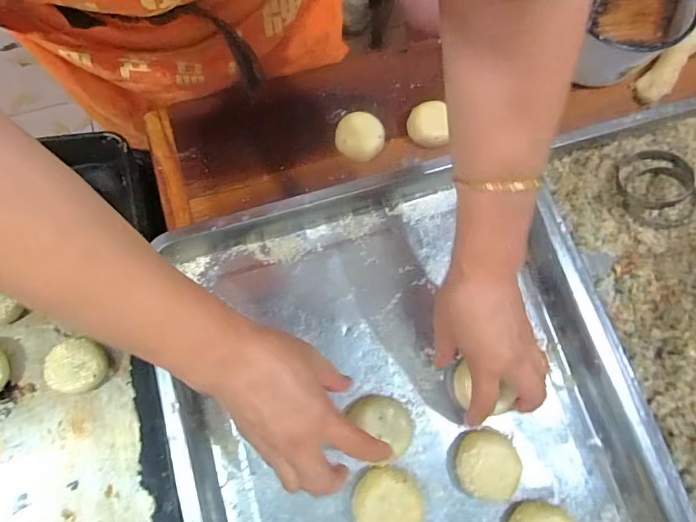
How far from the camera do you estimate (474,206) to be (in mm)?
340

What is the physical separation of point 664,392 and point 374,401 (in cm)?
27.1

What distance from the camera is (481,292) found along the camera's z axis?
359mm

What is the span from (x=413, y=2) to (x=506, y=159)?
622mm

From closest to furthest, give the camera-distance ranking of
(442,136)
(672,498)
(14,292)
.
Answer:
(14,292)
(672,498)
(442,136)

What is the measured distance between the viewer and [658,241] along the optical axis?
514 millimetres

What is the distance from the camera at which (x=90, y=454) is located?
43.5cm

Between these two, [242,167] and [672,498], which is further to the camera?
[242,167]

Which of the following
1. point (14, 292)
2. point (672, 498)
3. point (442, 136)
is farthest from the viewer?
point (442, 136)

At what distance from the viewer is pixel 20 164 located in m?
0.242

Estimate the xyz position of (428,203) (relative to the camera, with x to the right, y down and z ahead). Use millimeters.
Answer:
(83, -61, 486)

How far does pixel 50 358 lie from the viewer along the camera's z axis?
430mm

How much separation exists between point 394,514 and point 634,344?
11.30 inches

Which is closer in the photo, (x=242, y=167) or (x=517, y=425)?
(x=517, y=425)

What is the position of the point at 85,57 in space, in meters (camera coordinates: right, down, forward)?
(-0.251, -0.195, 0.409)

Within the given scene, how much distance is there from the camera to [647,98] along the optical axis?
0.579 m

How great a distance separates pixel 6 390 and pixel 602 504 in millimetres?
583

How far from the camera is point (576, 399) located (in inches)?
18.02

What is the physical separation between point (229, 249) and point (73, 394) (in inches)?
8.28

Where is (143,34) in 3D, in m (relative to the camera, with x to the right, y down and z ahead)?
(-0.165, -0.183, 0.349)

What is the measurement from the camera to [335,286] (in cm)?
46.4

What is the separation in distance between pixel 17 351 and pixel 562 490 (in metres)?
0.552
